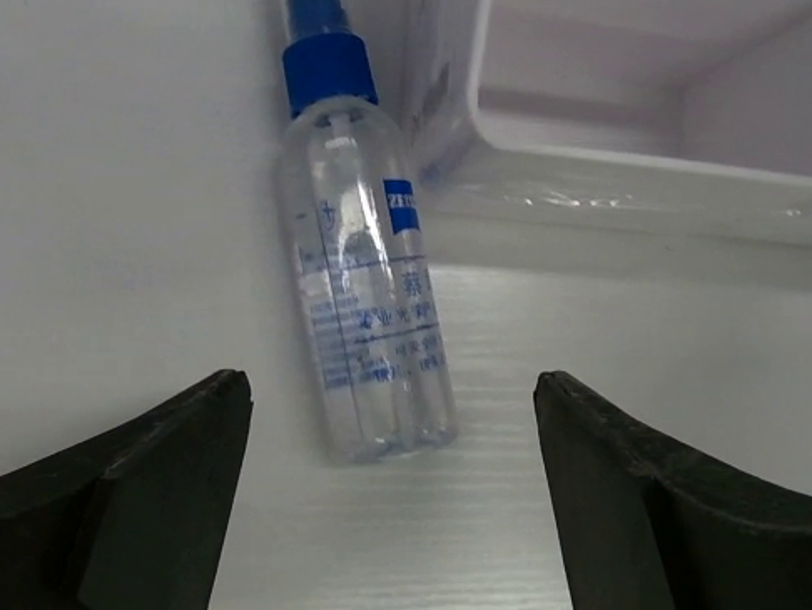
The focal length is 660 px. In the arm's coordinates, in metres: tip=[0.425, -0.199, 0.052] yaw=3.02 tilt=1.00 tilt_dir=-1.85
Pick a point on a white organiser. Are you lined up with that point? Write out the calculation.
White organiser: pixel (690, 67)
Where the gripper would land if lowered straight down: (384, 382)
Gap right in the image ~ 0.086 m
Gap up in the image ~ 0.086 m
Image right, in the arm's axes = (cos(yaw), sin(yaw)) = (cos(3.02), sin(3.02)) = (-0.993, 0.121)
Image up, in the arm's axes = (-sin(yaw), cos(yaw)) = (-0.121, -0.993)
Move = gap right * image right + gap up * image up = 0.086 * (-0.993, 0.121) + 0.086 * (-0.121, -0.993) = (-0.096, -0.075) m
Target = tip + move = (0.425, -0.199) + (-0.096, -0.075) = (0.329, -0.274) m
Distance to move = sqrt((-0.096)**2 + (-0.075)**2) = 0.122 m
Lined up (within 0.02 m)? 0.122 >= 0.02, so no
